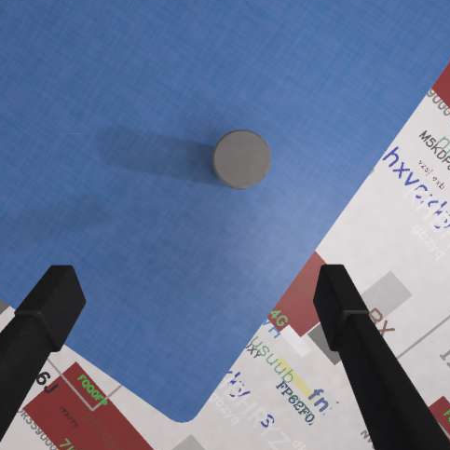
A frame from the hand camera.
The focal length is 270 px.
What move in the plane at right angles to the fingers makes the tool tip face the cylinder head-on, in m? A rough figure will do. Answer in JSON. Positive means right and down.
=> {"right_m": 0.02, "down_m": -0.03}
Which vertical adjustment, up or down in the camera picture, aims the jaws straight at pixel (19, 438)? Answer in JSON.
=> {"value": "down"}
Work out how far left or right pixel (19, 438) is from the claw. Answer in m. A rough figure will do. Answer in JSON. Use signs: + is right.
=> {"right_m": -0.17}
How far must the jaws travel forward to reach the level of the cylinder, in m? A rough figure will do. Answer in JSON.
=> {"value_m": 0.06}
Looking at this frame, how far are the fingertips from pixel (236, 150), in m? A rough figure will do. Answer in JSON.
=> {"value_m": 0.07}
